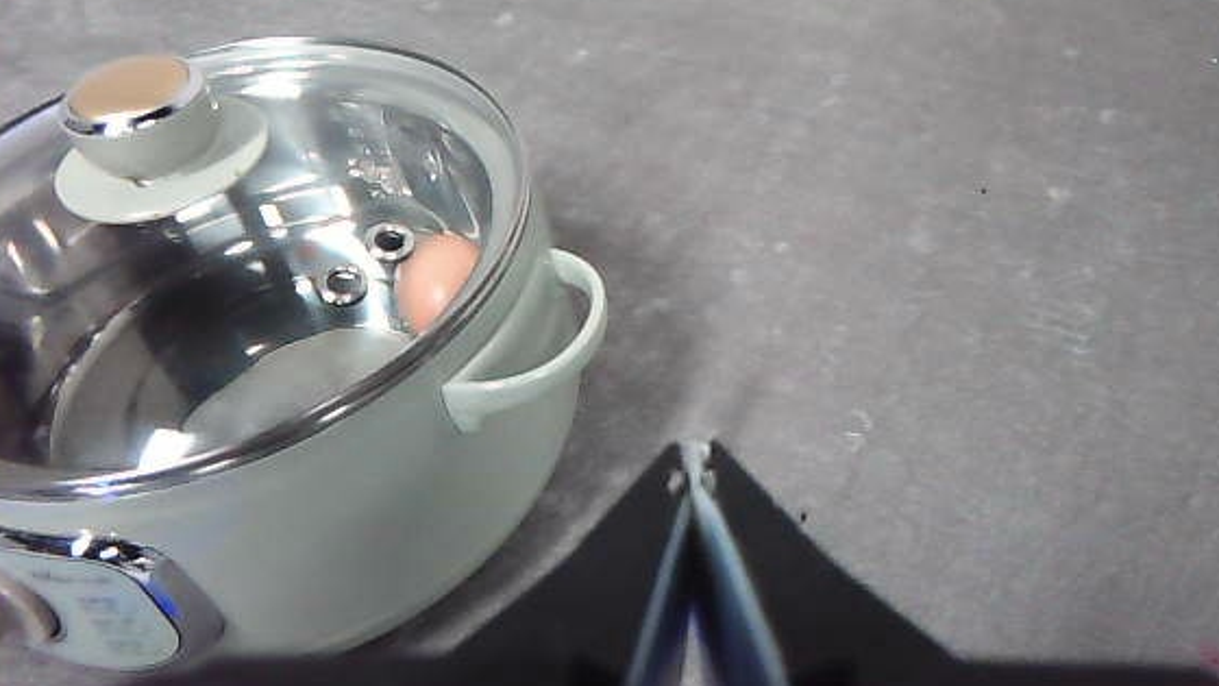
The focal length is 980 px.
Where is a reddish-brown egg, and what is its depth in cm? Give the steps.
Position in the image: (434, 284)
Edge pixels: (400, 315), (463, 237)
Apparent size = sqrt((463 - 400)**2 + (315 - 237)**2) = 100 px
Actual size ~ 4.5 cm
Depth = focal length * actual size / apparent size = 980 * 4.5 / 100 = 44.1 cm
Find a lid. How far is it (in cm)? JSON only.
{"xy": [244, 238], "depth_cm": 42.7}
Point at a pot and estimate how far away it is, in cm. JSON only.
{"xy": [308, 499], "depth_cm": 30.1}
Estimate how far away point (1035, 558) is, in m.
0.391
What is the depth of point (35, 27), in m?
0.756
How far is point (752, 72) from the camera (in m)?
0.650
